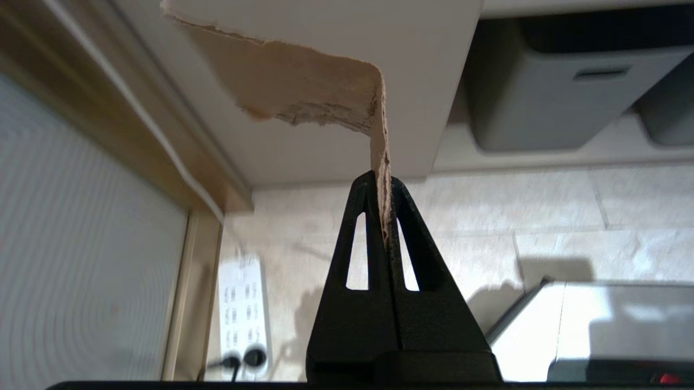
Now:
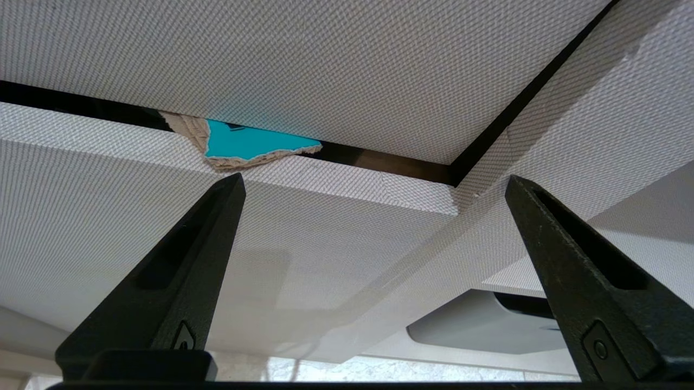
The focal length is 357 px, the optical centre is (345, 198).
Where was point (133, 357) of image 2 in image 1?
on the gripper
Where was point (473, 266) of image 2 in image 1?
out of view
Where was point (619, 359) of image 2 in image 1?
on the gripper
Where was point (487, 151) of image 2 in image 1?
out of view
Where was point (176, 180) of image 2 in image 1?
out of view
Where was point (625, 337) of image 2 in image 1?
on the gripper
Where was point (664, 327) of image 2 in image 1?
on the gripper
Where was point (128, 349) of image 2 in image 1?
on the gripper
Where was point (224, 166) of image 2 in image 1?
out of view
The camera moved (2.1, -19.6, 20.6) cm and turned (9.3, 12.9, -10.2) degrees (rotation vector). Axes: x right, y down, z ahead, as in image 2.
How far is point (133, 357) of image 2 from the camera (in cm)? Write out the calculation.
Match in image 1: it moves with the camera, so can't triangulate
Estimated depth ≈ 6.2 cm
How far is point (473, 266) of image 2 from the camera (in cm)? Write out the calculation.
Match in image 1: out of view, so can't triangulate
Estimated depth ≈ 20.2 cm
